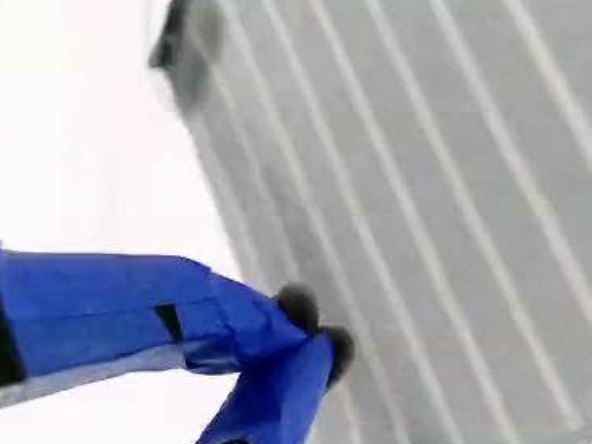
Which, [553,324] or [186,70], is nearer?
[553,324]

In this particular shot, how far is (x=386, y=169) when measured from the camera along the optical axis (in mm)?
294

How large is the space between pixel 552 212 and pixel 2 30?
0.466m

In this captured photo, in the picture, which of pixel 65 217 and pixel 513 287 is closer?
pixel 513 287

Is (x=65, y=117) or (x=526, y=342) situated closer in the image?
(x=526, y=342)

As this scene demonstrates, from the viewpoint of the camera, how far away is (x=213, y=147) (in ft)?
1.254

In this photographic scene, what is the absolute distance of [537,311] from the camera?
24.1cm

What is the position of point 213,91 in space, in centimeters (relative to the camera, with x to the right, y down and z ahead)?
(-4.0, -6.5, 38.0)

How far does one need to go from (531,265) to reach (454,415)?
6.6cm

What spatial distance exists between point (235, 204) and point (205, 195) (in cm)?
2.5

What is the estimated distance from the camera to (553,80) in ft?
0.785

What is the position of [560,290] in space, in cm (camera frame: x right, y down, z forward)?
(8.7, 2.2, 23.6)

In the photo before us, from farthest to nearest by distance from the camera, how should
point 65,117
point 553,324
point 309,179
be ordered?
point 65,117
point 309,179
point 553,324

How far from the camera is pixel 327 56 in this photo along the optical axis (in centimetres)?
31.5

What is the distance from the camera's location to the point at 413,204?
28.4 centimetres

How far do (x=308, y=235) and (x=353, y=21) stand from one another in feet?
0.304

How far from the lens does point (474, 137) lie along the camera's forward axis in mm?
262

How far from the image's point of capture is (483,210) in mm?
260

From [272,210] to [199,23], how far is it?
10.8 centimetres

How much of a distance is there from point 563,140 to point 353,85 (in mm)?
97

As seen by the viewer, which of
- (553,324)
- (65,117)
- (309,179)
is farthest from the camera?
(65,117)

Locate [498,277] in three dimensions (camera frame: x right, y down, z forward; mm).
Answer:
(72, 19, 255)

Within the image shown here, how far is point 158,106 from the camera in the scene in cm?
42.0
